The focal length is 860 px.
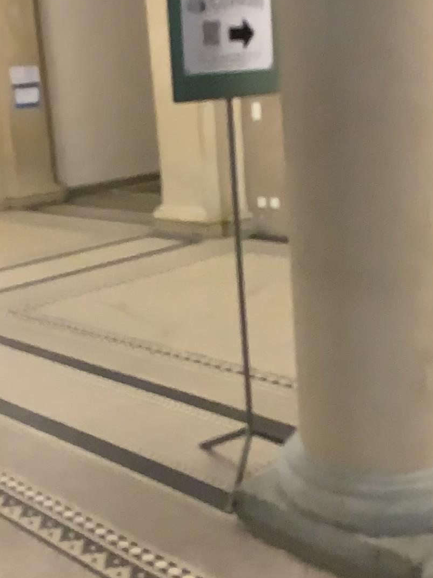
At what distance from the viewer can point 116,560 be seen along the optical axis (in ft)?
9.04

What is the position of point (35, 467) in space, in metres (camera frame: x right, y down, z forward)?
(-0.73, 0.72, 3.47)

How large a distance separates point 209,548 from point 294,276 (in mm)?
918

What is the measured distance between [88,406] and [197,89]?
1.80m

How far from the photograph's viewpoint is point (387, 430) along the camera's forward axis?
2631mm

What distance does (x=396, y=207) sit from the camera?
245 centimetres

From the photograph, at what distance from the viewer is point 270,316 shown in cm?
496

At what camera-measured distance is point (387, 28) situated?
7.60ft

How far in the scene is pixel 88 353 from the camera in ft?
15.7

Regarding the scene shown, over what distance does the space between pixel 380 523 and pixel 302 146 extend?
1133mm

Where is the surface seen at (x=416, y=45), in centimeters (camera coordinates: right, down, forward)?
(55, -68, 236)

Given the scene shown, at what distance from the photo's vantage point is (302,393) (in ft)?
8.98

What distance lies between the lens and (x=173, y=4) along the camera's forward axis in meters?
2.77

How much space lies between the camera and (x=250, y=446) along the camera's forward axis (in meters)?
3.47

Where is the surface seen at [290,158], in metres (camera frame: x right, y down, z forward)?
(0.22, -0.39, 2.56)
